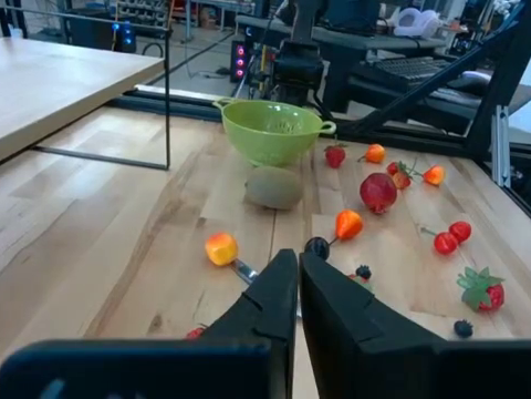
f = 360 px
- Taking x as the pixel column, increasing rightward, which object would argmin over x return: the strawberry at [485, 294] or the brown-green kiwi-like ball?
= the brown-green kiwi-like ball
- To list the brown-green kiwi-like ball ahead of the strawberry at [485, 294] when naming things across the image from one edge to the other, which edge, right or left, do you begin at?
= left
